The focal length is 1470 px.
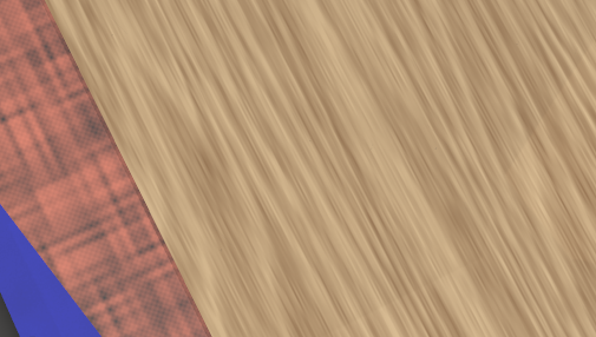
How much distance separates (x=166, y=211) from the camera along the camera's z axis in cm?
144.8

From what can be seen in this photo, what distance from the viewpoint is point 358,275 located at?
146.1 centimetres

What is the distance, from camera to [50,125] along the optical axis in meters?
0.623

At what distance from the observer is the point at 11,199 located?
613mm

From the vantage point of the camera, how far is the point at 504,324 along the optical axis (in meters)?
1.471

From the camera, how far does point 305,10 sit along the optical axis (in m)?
1.521

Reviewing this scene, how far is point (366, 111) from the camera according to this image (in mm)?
1504
